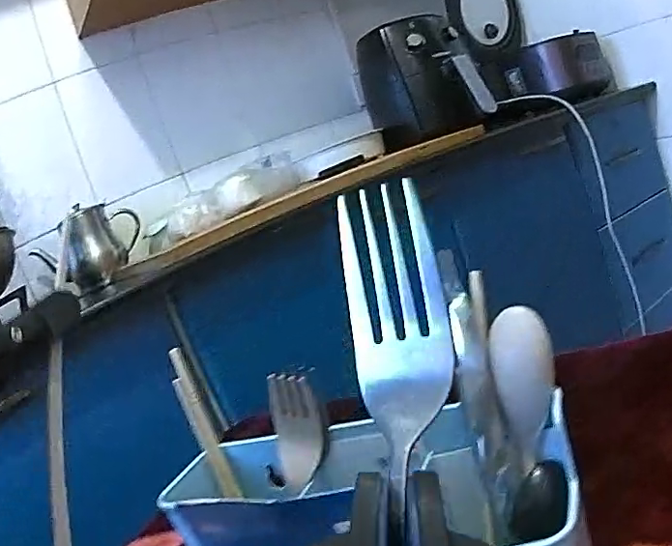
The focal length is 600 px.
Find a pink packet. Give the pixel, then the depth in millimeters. Pink packet not found.
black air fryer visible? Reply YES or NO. YES.
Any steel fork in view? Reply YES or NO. YES.
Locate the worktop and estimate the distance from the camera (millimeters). [296, 204], 792 mm
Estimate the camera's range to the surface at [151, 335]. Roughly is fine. 708 mm.
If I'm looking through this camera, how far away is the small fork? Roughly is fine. 283 mm.
